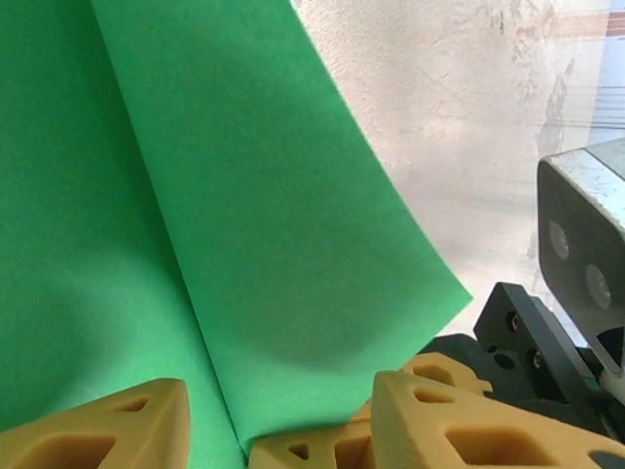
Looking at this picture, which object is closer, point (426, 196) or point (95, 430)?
point (95, 430)

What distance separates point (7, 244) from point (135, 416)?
0.036 metres

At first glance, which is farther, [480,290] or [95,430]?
[480,290]

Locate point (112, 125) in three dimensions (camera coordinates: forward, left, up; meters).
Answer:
(0.093, 0.038, 0.020)

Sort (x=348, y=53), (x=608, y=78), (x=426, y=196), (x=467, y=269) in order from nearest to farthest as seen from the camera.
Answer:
(x=348, y=53)
(x=426, y=196)
(x=467, y=269)
(x=608, y=78)

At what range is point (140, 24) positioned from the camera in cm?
7.5

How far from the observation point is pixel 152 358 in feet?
0.368

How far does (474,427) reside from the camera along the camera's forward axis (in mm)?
74

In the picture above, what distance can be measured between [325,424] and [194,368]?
40 mm

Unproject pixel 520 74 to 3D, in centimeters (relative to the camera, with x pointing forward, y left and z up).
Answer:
(31.7, -12.6, 9.8)

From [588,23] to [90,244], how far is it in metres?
0.515

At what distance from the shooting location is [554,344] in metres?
0.160

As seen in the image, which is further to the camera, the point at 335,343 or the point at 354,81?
the point at 354,81

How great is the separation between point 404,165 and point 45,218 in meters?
0.144

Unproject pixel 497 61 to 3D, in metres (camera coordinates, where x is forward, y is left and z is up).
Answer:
(0.277, -0.098, 0.092)

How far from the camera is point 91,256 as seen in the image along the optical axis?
0.312 ft

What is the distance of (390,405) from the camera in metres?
0.083

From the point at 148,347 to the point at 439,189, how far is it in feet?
0.539

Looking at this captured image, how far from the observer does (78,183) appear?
90 mm

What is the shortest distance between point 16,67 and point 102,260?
3.8cm

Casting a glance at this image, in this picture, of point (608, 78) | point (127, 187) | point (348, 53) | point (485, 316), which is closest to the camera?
point (127, 187)

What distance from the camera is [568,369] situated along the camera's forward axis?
152 millimetres

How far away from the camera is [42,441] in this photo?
0.226 ft
